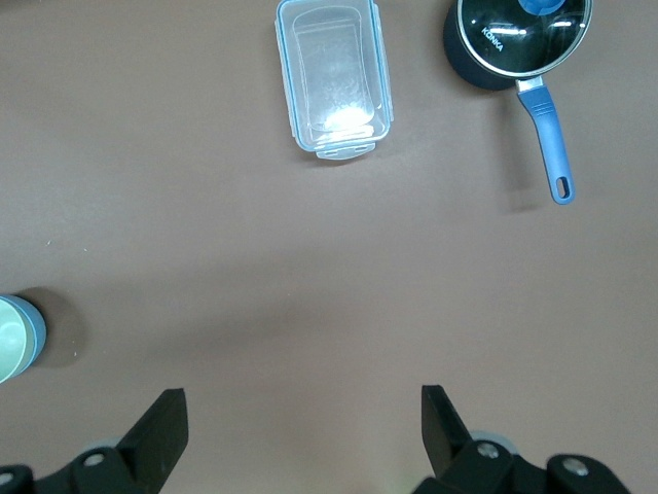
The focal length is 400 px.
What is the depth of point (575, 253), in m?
0.622
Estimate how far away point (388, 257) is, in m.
0.627
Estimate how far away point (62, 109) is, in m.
0.605
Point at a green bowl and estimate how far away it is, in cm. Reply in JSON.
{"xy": [9, 348], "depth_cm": 60.5}
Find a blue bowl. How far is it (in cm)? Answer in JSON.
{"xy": [38, 336], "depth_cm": 62.3}
